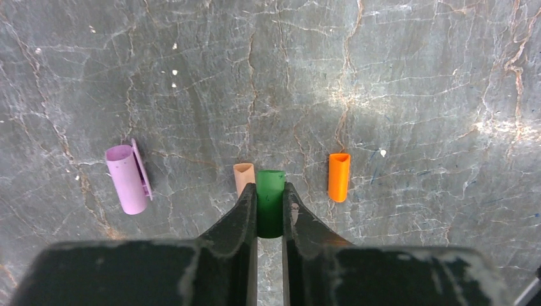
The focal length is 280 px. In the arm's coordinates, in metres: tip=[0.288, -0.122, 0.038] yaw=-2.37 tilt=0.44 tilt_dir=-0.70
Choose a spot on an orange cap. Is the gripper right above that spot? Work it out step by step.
Orange cap: at (339, 159)
Spot straight below the gripper: (273, 163)
Gap right in the image ≈ 0.042 m
Gap up in the image ≈ 0.004 m
Image right, in the arm's axes = (cos(yaw), sin(yaw)) = (cos(-2.37), sin(-2.37)) = (-0.717, -0.697)
Image up, in the arm's axes = (-sin(yaw), cos(yaw)) = (0.697, -0.717)
Move = gap right · image right + gap up · image up = 0.042 · (-0.717, -0.697) + 0.004 · (0.697, -0.717) = (-0.027, -0.032) m
Target = tip + move = (0.288, -0.122) + (-0.027, -0.032) = (0.261, -0.154) m
Distance to move = √((-0.027)² + (-0.032)²) = 0.042 m
Lined up (within 0.02 m)? 0.042 ≥ 0.02, so no
